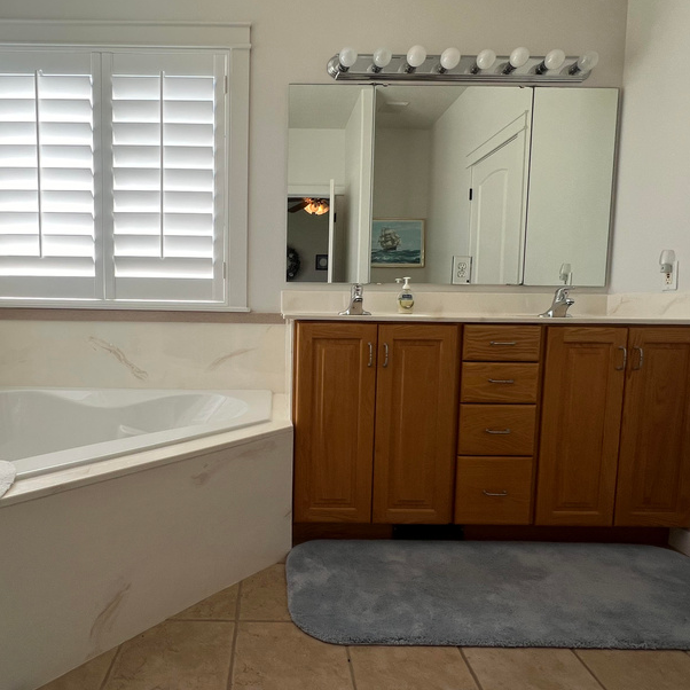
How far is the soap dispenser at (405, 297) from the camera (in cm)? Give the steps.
Edge pixels: (405, 277), (405, 313)
Actual size ≈ 16.1 cm
Apparent size = 313 - 277 = 36 px
Focal length ≈ 500 px
Distance = focal length × actual size / apparent size = 500 × 16.1 / 36 = 223.6 cm
